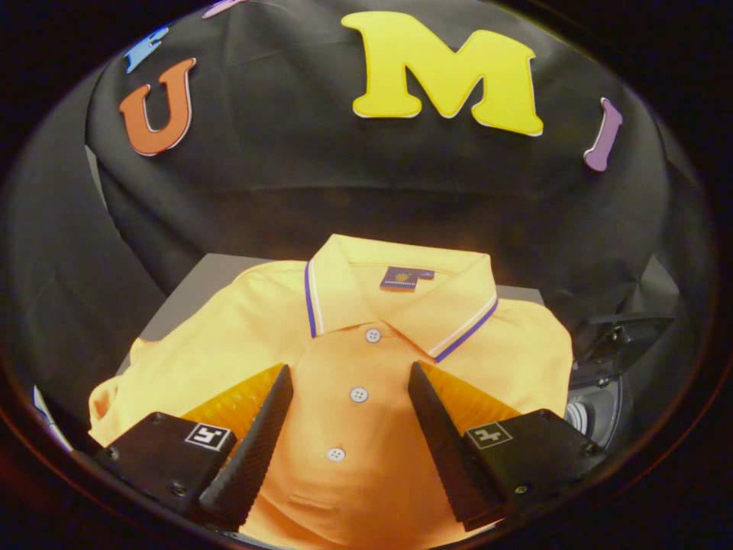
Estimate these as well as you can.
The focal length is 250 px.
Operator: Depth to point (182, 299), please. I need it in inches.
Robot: ~7.4 in
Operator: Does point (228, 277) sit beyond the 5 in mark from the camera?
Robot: yes
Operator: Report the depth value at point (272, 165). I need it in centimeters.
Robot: ~43.9 cm
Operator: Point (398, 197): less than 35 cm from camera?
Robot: no
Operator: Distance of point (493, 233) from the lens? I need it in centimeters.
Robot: ~52.4 cm
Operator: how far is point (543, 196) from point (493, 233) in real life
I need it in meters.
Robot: ~0.172 m
